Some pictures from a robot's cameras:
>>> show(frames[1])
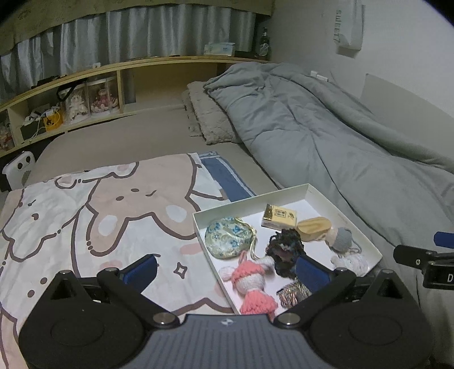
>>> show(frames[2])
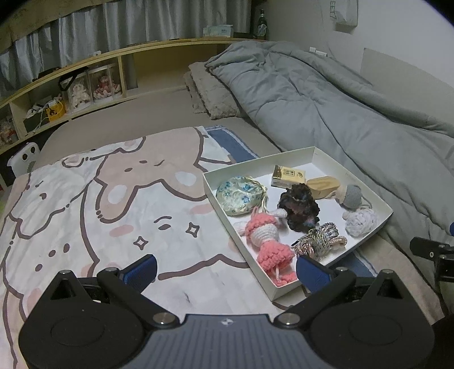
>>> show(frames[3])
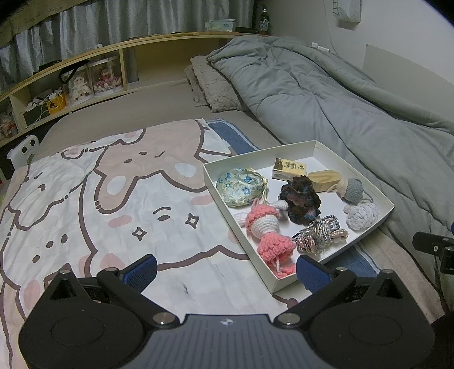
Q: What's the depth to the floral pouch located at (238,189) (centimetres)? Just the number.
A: 38.6
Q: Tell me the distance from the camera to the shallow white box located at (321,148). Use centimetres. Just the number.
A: 48.8
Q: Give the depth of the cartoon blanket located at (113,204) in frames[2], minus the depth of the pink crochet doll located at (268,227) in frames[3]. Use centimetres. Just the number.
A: 10.3
